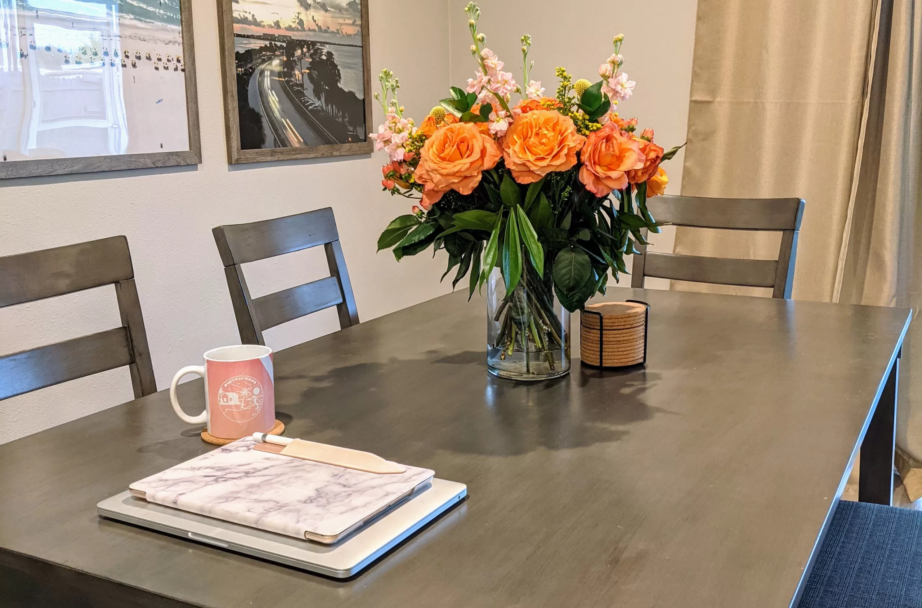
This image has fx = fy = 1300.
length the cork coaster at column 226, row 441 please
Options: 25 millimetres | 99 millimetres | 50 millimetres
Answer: 99 millimetres
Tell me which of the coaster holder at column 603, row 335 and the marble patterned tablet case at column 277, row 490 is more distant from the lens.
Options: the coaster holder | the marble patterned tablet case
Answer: the coaster holder
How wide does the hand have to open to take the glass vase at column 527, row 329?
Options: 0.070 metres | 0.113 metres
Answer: 0.113 metres
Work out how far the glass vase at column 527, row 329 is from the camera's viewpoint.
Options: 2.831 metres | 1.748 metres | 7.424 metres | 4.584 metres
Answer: 1.748 metres
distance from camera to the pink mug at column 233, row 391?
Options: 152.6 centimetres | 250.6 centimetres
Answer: 152.6 centimetres
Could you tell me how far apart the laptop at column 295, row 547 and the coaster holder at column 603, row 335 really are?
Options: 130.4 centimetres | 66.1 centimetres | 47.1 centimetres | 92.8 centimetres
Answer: 66.1 centimetres
